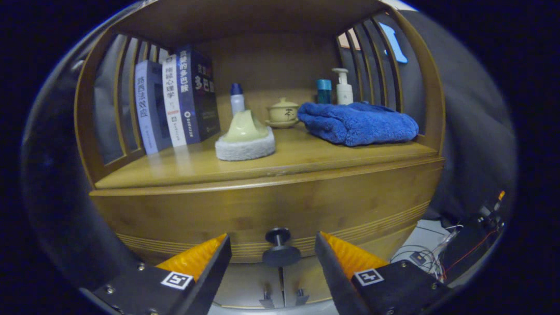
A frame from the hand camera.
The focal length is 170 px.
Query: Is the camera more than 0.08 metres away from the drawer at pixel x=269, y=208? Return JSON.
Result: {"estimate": true}
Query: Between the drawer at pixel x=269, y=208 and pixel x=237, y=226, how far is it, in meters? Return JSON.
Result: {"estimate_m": 0.040}
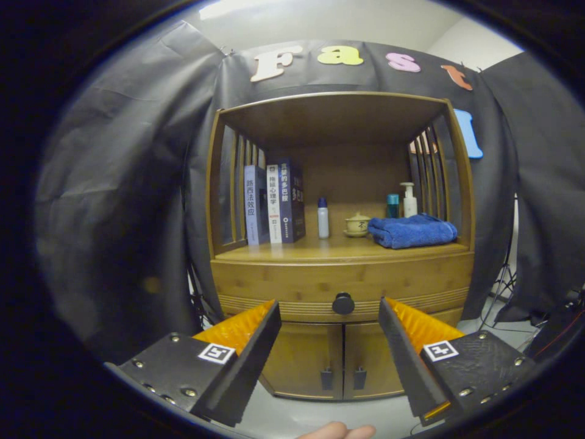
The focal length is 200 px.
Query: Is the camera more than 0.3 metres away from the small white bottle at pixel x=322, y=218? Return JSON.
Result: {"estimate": true}
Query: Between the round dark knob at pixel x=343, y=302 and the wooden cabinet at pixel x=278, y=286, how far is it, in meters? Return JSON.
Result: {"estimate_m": 0.123}
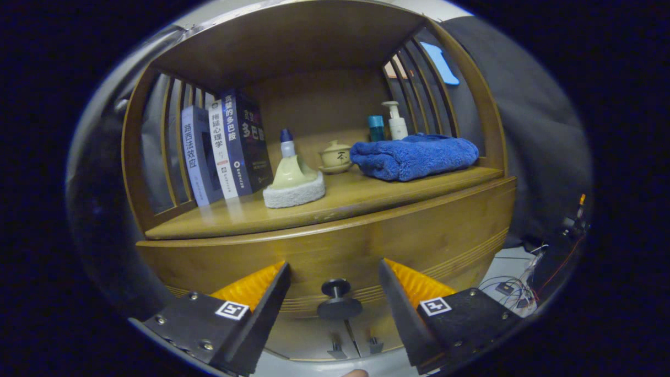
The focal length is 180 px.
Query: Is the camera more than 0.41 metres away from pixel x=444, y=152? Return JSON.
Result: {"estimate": false}
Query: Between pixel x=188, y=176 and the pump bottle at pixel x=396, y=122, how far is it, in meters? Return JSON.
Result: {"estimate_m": 0.500}
